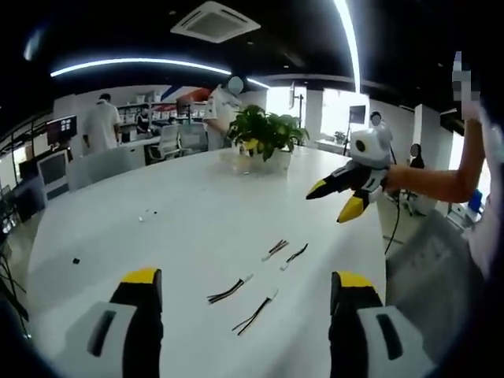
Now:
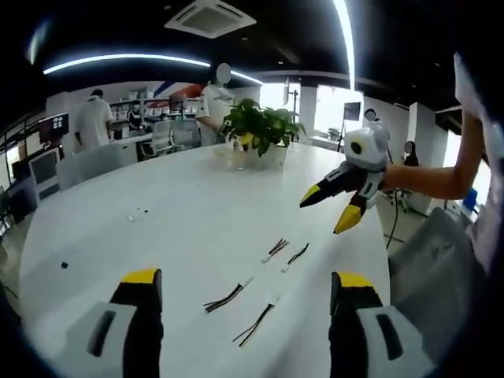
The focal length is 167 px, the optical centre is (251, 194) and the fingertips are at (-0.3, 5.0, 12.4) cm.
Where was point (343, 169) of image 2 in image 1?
[349, 167]
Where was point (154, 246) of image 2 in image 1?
[161, 245]
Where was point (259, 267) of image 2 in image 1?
[259, 265]
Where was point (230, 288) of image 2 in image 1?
[232, 283]
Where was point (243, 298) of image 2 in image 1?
[243, 292]
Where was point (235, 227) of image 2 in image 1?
[239, 229]
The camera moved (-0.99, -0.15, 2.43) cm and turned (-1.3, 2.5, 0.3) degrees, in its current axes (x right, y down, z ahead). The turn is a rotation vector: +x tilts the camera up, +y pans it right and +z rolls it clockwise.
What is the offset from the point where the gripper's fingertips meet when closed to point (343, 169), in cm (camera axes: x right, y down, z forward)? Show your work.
Same point in image 1: (349, 167)
Lens distortion: too large to triangulate
Estimated depth ~ 27.0 cm
Right of the camera ~ 16.9 cm
Down from the camera ~ -4.6 cm
Offset = (right, down, depth) - fingertips = (16.9, -4.6, 27.0) - (-0.3, 5.0, 12.4) = (17.2, -9.6, 14.6) cm
Between the fingers? no
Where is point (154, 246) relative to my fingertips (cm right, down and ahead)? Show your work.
Same point in image 1: (161, 245)
Lens distortion: too large to triangulate
Estimated depth ~ 27.3 cm
Right of the camera ~ -18.9 cm
Down from the camera ~ 10.1 cm
Offset = (right, down, depth) - fingertips = (-18.9, 10.1, 27.3) - (-0.3, 5.0, 12.4) = (-18.6, 5.1, 14.9) cm
Between the fingers? no
